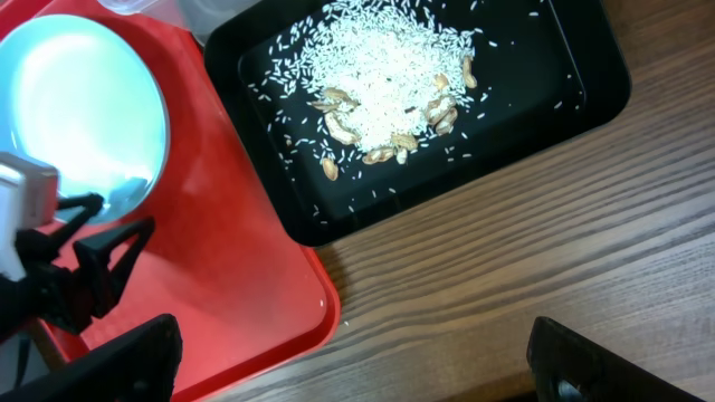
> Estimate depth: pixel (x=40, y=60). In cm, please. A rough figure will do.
33
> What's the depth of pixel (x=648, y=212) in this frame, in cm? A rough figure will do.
29
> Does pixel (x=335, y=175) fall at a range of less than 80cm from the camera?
yes
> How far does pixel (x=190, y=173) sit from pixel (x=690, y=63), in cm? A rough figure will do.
41
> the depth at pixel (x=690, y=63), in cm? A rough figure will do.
27
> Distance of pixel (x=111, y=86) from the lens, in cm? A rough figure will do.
33
